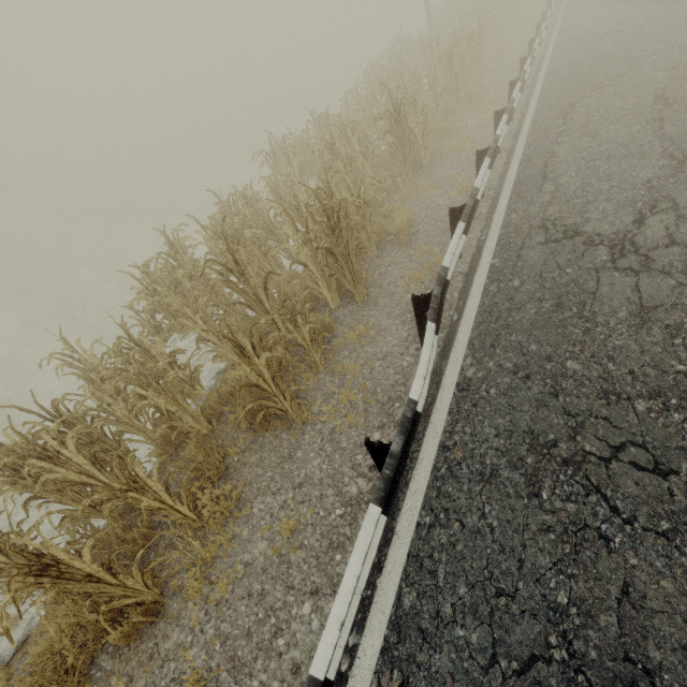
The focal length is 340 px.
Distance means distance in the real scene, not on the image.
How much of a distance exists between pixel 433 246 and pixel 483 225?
3.11ft

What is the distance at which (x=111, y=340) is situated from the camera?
877cm

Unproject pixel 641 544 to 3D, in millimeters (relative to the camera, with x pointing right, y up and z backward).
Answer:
(2195, -1483, -2531)

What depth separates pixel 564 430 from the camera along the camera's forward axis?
3250 mm

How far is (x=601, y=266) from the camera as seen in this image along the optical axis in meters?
4.46

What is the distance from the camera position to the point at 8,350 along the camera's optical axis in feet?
34.3

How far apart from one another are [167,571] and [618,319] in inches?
224

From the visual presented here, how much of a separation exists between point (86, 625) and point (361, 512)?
9.30 ft

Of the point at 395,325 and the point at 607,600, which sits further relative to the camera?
the point at 395,325

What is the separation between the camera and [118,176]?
25750 millimetres

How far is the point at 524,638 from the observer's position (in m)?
2.41

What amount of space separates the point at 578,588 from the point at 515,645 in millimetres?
603

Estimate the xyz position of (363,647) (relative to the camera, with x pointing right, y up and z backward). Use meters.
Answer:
(0.15, -2.37, -2.68)

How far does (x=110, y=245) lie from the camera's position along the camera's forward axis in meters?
14.7

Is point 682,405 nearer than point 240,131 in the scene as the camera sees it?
Yes

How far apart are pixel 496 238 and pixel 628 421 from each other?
138 inches

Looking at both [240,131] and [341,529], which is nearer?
[341,529]

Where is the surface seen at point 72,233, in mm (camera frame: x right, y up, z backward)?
(-14400, 5846, -18250)

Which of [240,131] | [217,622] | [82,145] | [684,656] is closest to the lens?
[684,656]

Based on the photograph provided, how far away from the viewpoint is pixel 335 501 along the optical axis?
12.1 ft

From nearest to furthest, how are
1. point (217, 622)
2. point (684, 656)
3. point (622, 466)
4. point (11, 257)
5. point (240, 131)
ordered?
point (684, 656)
point (622, 466)
point (217, 622)
point (11, 257)
point (240, 131)

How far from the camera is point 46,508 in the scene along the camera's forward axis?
5.53m
